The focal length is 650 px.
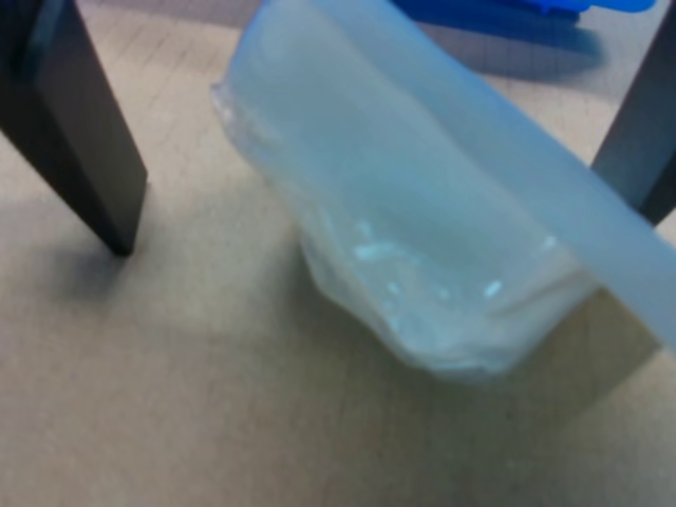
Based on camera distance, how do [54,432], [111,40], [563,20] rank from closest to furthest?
1. [54,432]
2. [111,40]
3. [563,20]

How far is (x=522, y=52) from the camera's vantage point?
0.178m

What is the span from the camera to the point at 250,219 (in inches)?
4.76

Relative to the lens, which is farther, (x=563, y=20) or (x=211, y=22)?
(x=563, y=20)

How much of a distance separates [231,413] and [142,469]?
1.4 cm

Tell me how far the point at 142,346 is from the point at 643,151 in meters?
0.080

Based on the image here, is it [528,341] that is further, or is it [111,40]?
[111,40]

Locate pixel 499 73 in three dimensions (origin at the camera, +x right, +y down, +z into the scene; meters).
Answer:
(0.041, -0.046, 0.169)

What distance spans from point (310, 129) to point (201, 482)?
69 millimetres

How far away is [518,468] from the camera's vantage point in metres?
0.095

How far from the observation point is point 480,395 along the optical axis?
103 millimetres

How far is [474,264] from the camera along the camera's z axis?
113mm

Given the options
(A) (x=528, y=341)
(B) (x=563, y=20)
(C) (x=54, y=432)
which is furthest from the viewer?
(B) (x=563, y=20)

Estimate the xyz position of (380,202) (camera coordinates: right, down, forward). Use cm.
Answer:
(0.7, -0.9, 11.9)

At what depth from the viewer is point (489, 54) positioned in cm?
17.5

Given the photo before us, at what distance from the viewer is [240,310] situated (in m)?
0.107

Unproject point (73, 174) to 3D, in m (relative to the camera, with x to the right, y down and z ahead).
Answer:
(-0.037, -0.011, 0.092)

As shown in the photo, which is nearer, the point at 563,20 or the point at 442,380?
the point at 442,380

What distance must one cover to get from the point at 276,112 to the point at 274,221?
2.4 cm

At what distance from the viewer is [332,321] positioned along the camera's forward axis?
0.354 feet

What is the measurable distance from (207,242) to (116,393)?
0.105ft

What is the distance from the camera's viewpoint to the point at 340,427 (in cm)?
9.6

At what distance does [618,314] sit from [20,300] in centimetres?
10.1
